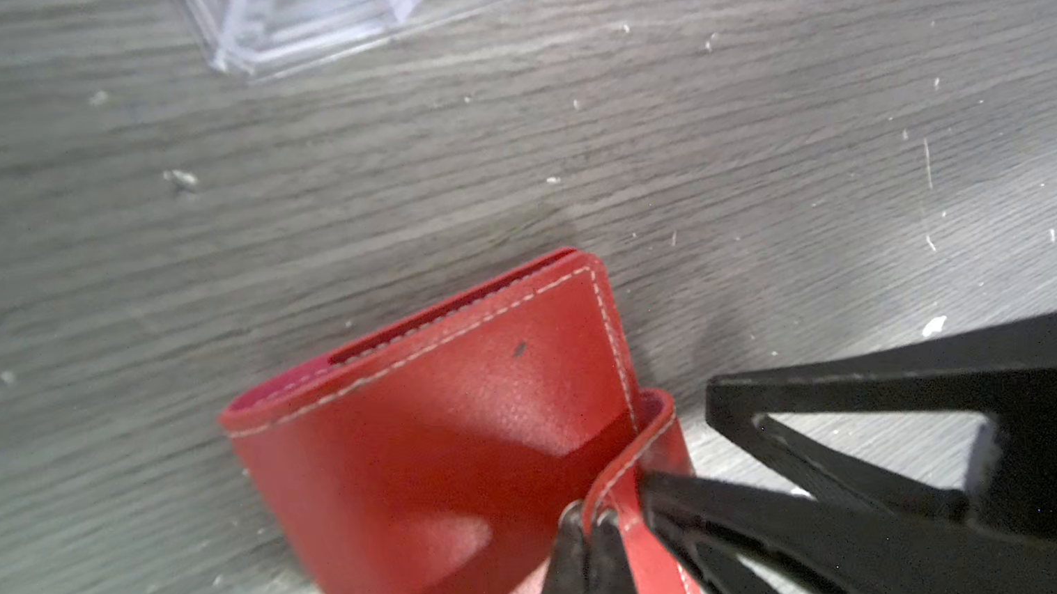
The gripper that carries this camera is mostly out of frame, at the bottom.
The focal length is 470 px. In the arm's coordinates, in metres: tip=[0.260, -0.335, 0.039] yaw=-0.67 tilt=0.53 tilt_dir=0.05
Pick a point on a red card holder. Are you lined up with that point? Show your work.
Red card holder: pixel (420, 450)
Spot straight below the gripper: (530, 493)
Gap right in the image ~ -0.028 m
Gap up in the image ~ 0.025 m
Image right, in the arm's axes = (cos(yaw), sin(yaw)) = (cos(-0.67), sin(-0.67)) = (0.784, -0.621)
Image up, in the arm's axes = (-sin(yaw), cos(yaw)) = (0.621, 0.784)
Move = gap right * image right + gap up * image up = -0.028 * (0.784, -0.621) + 0.025 * (0.621, 0.784) = (-0.006, 0.037) m
Goal = tip + move = (0.260, -0.335) + (-0.006, 0.037) = (0.254, -0.298) m
Length of the move = sqrt((-0.006)**2 + 0.037**2) = 0.037 m
Lined up (within 0.02 m)? 0.037 >= 0.02, so no
